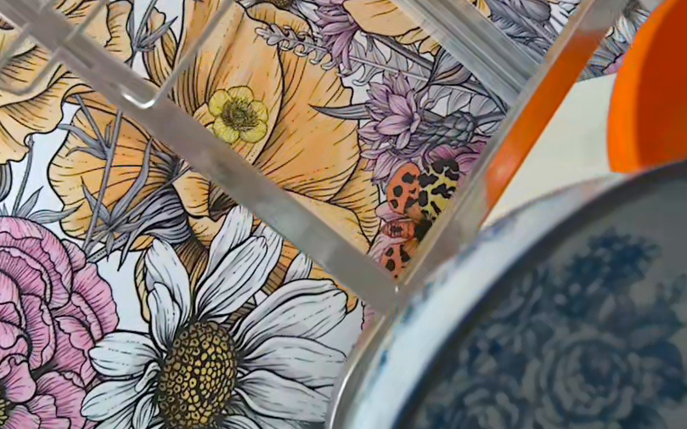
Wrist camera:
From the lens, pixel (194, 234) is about 60 cm away.
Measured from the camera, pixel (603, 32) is 22 cm away.
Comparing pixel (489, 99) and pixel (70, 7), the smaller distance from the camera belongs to pixel (70, 7).
